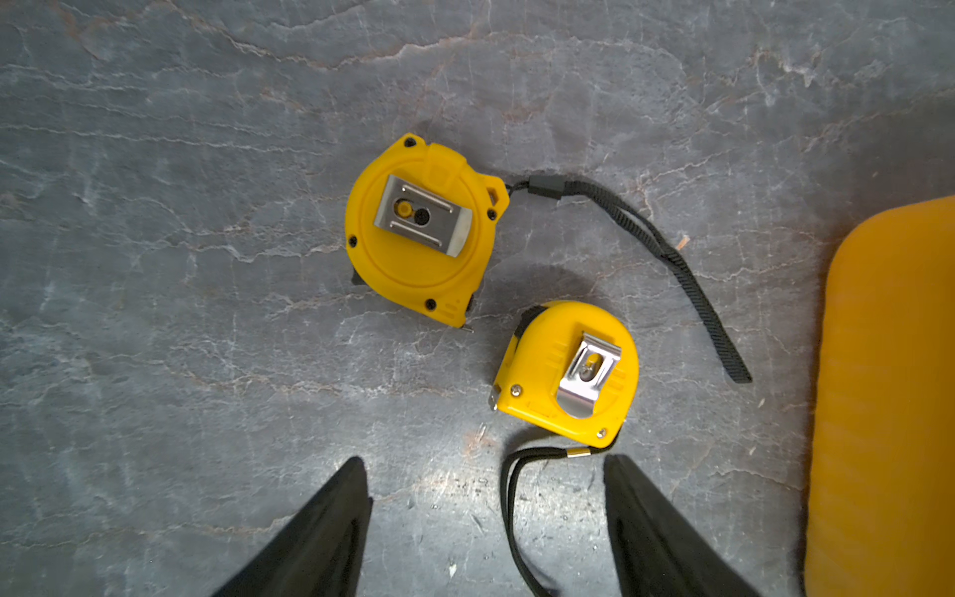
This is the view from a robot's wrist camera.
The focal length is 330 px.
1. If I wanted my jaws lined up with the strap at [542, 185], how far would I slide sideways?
right by 28 mm
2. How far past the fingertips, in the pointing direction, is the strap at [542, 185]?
about 95 mm
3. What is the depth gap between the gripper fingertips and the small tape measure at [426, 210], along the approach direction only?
about 63 mm
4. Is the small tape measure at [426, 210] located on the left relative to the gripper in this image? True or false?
true
